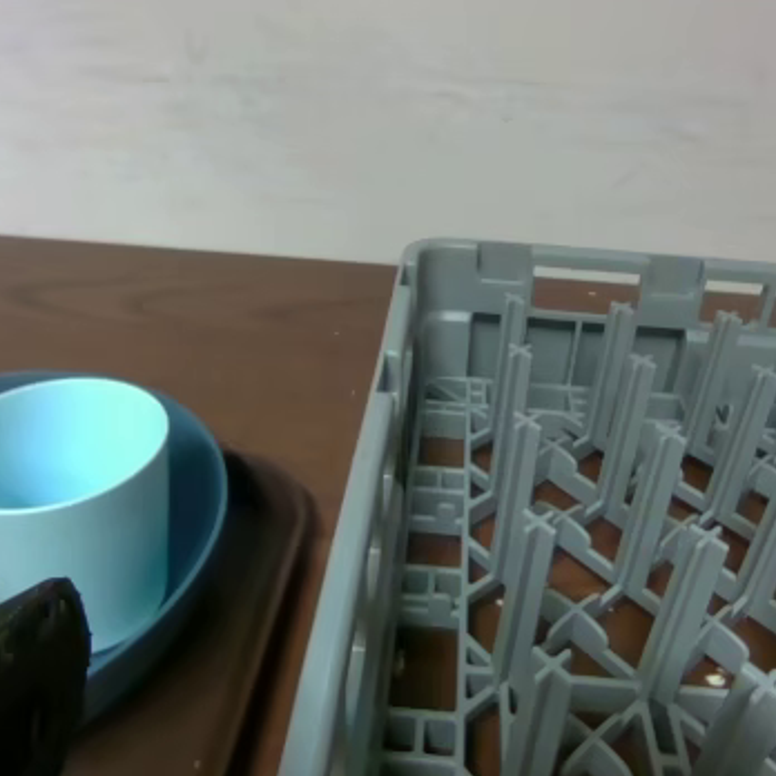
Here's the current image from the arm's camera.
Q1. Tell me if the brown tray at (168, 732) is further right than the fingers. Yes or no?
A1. No.

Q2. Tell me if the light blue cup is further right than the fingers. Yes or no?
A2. No.

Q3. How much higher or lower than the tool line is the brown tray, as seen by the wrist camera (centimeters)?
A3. Down: 14.3 cm.

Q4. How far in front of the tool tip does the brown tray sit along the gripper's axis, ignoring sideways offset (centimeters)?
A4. Approximately 10.1 cm.

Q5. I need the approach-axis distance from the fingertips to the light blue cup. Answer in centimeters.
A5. Approximately 16.6 cm.

